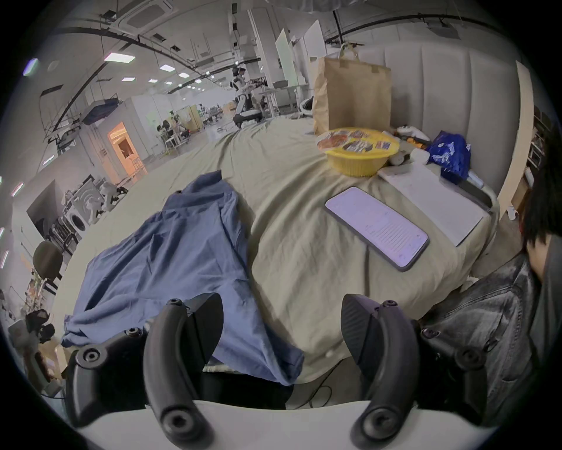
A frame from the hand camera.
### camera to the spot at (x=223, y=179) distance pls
It's 0.429 metres away.

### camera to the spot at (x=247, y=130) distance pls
It's 0.835 metres away.

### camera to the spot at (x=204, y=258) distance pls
It's 0.215 metres away.

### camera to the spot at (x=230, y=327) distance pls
It's 0.145 metres away.

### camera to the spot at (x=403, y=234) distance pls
It's 0.190 metres away.

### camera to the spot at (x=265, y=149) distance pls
It's 0.518 metres away.

